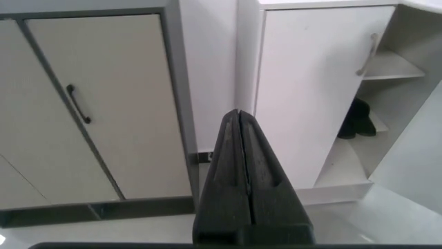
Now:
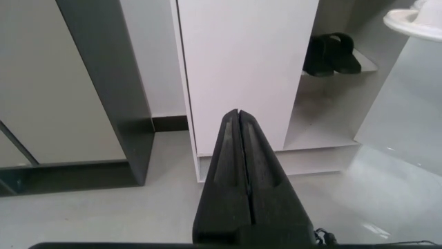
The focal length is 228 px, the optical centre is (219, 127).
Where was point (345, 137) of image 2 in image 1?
[362, 177]
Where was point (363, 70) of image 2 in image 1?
[377, 131]
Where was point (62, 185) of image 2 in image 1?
[135, 212]
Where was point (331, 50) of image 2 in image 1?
[353, 113]
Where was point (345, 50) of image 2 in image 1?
[364, 114]
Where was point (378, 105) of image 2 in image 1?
[388, 157]
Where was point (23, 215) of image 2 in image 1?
[108, 237]
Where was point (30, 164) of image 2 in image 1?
[119, 199]
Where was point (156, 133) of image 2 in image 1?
[201, 164]
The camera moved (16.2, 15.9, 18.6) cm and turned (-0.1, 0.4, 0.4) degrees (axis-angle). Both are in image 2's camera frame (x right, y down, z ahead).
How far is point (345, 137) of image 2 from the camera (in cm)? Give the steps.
Same point in image 1: (362, 177)
Lens distortion: small
Corrected for the turn = (362, 177) rotated by (0.1, -0.4, -0.4) degrees = (360, 175)
Shift in y = 175 - 137 = 38 px
Pixels from centre = 175 - 127 = 48 px
Depth = (focal length * move down - pixels from centre * move ahead) / shift = (228 * 15.9 - 48 * 18.6) / 38 = (3625.2 - 892.8) / 38 = 2732.4 / 38 = 71.9 cm
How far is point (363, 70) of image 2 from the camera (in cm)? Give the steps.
Same point in image 1: (377, 131)
Lens distortion: small
Corrected for the turn = (377, 131) rotated by (0.1, -0.4, -0.4) degrees = (375, 129)
Shift in y = 129 - 70 = 59 px
Pixels from centre = 129 - 127 = 2 px
Depth = (focal length * move down - pixels from centre * move ahead) / shift = (228 * 15.9 - 2 * 18.6) / 59 = (3625.2 - 37.2) / 59 = 3588 / 59 = 60.8 cm
